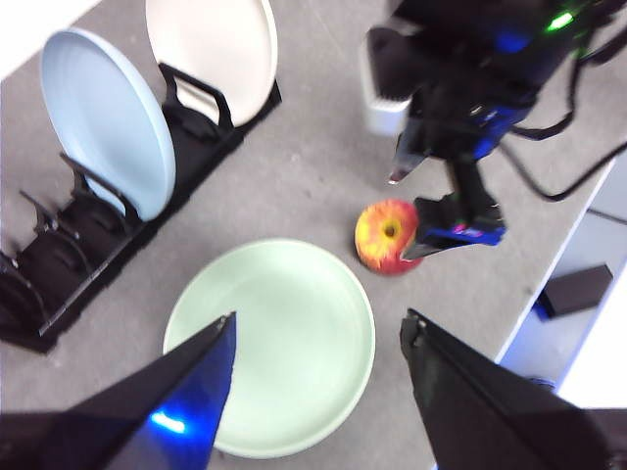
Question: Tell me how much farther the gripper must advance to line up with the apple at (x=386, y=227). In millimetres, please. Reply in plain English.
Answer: Depth-wise, along the approach, the apple at (x=386, y=227) lies in front of the fingers by 278 millimetres.

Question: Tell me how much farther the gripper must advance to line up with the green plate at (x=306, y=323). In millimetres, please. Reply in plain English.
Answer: Depth-wise, along the approach, the green plate at (x=306, y=323) lies in front of the fingers by 272 millimetres.

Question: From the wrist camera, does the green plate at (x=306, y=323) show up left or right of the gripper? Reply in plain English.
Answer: The green plate at (x=306, y=323) is positioned to the gripper's left.

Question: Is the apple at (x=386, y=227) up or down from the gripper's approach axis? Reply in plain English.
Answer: In the end effector's frame, the vertical direction toward the apple at (x=386, y=227) is down.

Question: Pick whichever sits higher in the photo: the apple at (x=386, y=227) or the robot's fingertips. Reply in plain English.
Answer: In the photo, the apple at (x=386, y=227) appears higher than the robot's fingertips.

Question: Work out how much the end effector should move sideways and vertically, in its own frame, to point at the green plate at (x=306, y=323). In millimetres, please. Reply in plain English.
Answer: To line the gripper up with the green plate at (x=306, y=323) in its own frame, it should move 15 millimetres to the left and 167 millimetres down.

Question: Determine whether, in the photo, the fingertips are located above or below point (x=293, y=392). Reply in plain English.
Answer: In the photo, the fingertips are above point (x=293, y=392).

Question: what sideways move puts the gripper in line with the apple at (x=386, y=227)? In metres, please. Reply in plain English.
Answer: In the left-right direction, the apple at (x=386, y=227) is displaced from the claw by 0.061 metres to the right.

